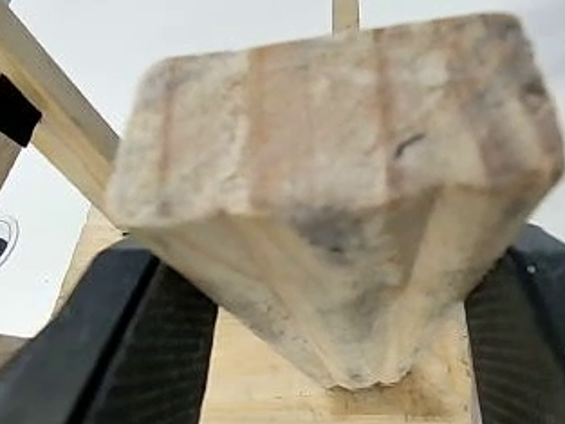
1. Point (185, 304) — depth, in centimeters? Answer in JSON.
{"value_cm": 7.9}
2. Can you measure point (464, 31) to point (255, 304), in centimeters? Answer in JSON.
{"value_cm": 4.7}
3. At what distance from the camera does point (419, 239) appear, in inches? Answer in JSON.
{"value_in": 2.4}
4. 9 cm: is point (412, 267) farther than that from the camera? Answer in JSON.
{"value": false}
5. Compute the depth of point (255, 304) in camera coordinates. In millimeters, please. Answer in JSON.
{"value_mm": 80}
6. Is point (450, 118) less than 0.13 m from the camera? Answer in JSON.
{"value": true}
